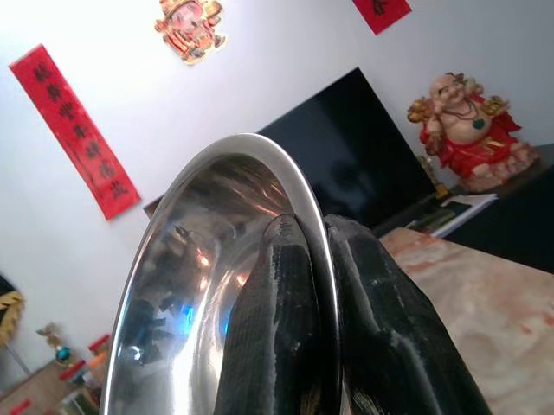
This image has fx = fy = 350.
Work out how far point x=132, y=292 is from the camera's viewpoint. In centimeters, please.
19.5cm.
Which one is more in the foreground, point x=296, y=263 or point x=479, y=124?
Point x=296, y=263.
How far would I have to move to get from point x=532, y=374 to point x=164, y=15 in a straight line, in centimeters?
176.5cm.
Give me the depth of point x=259, y=179. In centimeters, please.
13.4cm.
How distant is point x=479, y=124 from point x=259, y=179, in centimeters?
127.5cm.
What's the distance to point x=164, y=15 from the camera position, in centimeters?
156.7cm.
Estimate the distance between the camera and point x=136, y=341. In centimeters, please.
18.9cm.
What distance separates point x=532, y=374 from the camera, in centimeters?
30.6cm.
